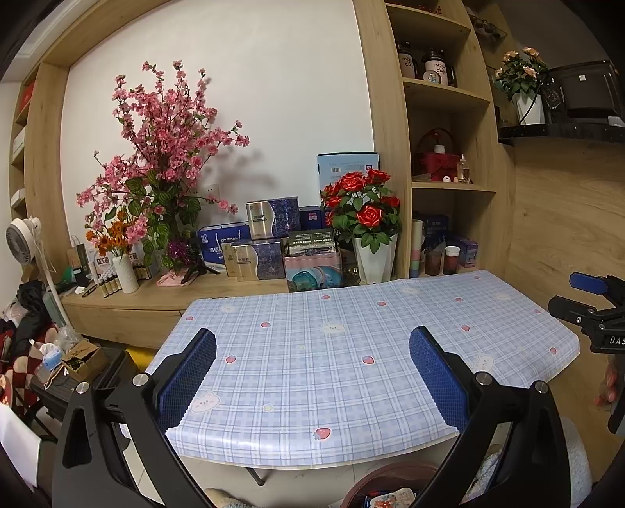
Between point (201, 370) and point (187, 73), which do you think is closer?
point (201, 370)

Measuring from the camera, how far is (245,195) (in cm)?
110.2

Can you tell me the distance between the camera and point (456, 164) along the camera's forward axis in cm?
84.7

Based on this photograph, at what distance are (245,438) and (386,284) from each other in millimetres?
675

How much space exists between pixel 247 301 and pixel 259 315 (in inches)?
4.02

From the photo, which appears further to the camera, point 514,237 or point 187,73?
point 187,73

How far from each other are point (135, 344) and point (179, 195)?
2.584 ft

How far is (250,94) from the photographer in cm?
92.4

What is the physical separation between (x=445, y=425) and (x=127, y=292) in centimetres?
136.7

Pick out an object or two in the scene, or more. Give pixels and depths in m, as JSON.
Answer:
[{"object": "table", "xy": [305, 391], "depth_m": 0.427}, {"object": "low wooden sideboard", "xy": [156, 297], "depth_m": 0.921}]

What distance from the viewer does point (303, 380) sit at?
0.454 m

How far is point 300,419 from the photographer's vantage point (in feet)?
1.190

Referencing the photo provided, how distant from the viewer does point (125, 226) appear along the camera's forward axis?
0.878 m

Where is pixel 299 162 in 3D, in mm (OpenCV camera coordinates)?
(-53, -449, 1049)

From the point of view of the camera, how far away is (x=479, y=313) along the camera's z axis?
58.3 cm

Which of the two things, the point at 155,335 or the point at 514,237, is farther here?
the point at 155,335

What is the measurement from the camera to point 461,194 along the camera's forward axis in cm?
97.7

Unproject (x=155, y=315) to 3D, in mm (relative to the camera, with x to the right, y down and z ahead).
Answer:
(-671, 241, 861)
